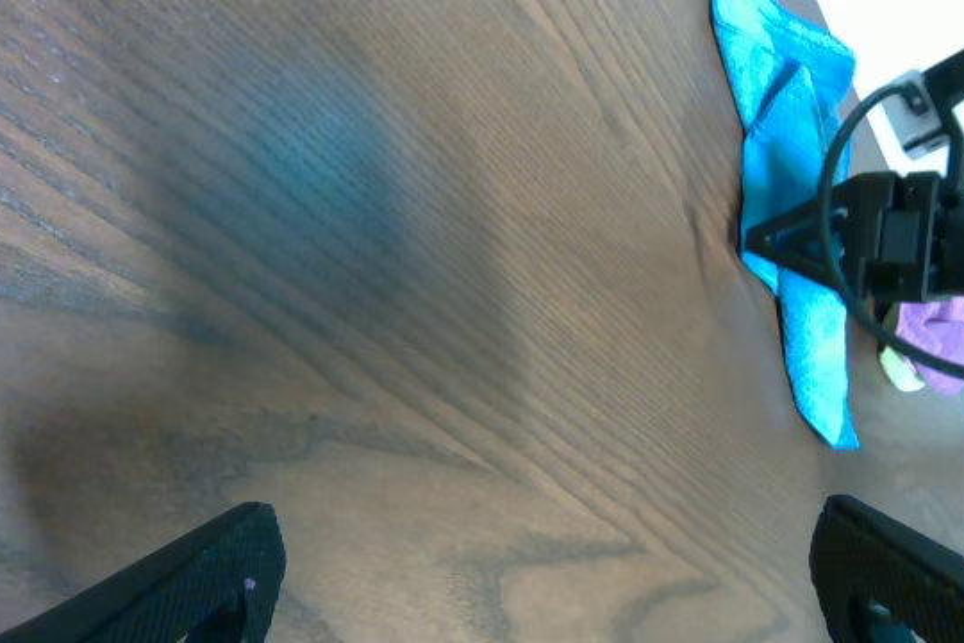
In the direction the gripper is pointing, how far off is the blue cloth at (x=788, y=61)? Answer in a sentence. The forward offset of the blue cloth at (x=788, y=61) from the gripper's fingertips along the tool axis is 37.6 centimetres.
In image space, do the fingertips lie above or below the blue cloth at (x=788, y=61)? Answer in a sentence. In the photo, the fingertips are below the blue cloth at (x=788, y=61).
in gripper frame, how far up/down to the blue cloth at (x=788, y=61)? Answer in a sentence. In the gripper's frame, the vertical correction needed to align with the blue cloth at (x=788, y=61) is 5.9 centimetres up.
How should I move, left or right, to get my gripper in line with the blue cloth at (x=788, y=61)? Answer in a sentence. Horizontally, the blue cloth at (x=788, y=61) is offset from the gripper to the right.
